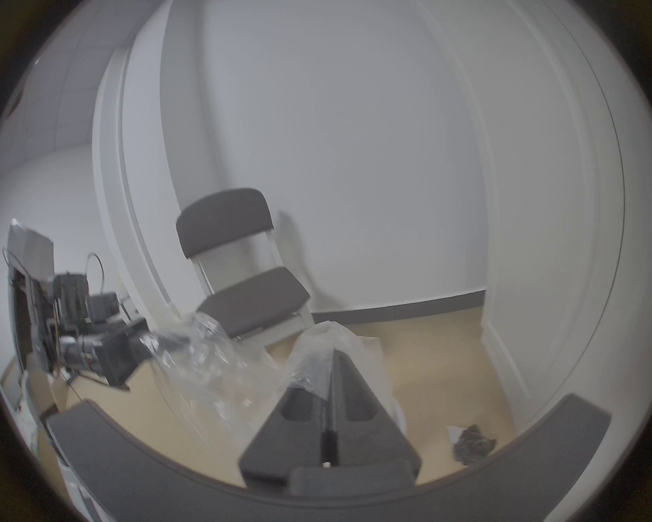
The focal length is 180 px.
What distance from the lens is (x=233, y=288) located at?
2.015 feet

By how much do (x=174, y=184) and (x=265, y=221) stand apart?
1.472 feet

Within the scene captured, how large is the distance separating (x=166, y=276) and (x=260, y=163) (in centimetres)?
86.5

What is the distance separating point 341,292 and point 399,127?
75.6cm

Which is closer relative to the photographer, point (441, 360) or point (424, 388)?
point (424, 388)

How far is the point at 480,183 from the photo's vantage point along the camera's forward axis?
0.506 meters

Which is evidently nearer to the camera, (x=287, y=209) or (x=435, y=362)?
(x=435, y=362)

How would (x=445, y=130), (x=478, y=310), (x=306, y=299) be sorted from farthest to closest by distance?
(x=478, y=310)
(x=445, y=130)
(x=306, y=299)

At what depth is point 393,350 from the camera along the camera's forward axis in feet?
2.183

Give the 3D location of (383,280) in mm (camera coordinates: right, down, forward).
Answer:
(264, 83, 774)

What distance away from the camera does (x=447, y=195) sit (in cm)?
56.6

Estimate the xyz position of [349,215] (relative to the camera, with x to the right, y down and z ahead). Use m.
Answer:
(0.099, -0.188, 0.707)

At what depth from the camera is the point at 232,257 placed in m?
0.829

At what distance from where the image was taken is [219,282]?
2.341 feet

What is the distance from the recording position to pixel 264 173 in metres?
0.728

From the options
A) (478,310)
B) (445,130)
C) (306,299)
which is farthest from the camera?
(478,310)

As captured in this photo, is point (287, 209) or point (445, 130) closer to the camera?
point (445, 130)

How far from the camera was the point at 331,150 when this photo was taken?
62.3 centimetres

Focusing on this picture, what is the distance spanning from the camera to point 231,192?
0.621m

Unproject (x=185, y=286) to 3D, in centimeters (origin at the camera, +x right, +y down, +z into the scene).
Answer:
(-76.6, 13.7, 79.6)

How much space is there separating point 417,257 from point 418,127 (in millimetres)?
512

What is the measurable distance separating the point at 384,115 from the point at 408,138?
123 mm

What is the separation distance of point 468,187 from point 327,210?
576mm
